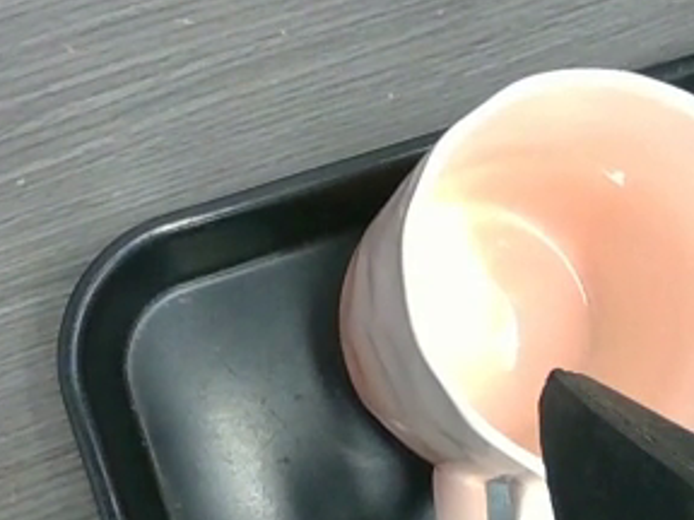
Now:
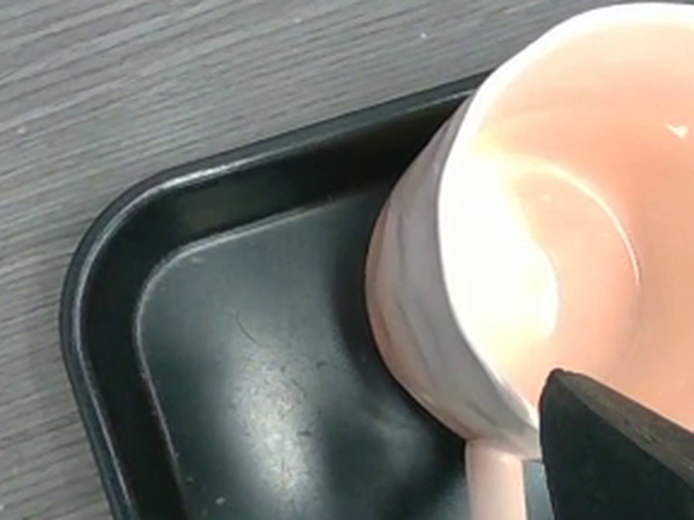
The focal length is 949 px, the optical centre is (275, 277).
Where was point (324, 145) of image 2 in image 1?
[300, 195]
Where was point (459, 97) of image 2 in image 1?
[422, 151]
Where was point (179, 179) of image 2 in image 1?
[168, 225]
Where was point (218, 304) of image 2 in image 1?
[202, 342]
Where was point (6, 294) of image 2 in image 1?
[5, 333]
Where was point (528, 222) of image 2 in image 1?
[488, 265]
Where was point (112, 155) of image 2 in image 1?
[105, 204]
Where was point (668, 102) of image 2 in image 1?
[607, 155]
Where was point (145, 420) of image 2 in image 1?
[136, 449]
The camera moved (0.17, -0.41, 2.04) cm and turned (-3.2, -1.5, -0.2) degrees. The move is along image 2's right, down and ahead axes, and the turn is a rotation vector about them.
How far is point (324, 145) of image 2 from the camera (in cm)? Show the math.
In image 1: (300, 195)
Lens distortion: small
Corrected for the turn = (300, 195) rotated by (3.2, 1.5, 0.2) degrees = (326, 141)
Disparity in y = 141 - 145 = -4 px, too small to triangulate
Estimated depth: about 23.0 cm
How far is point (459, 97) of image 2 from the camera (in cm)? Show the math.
In image 1: (422, 151)
Lens distortion: small
Corrected for the turn = (422, 151) rotated by (3.2, 1.5, 0.2) degrees = (450, 96)
Disparity in x = 450 - 459 = -9 px, too small to triangulate
Estimated depth: about 23.6 cm
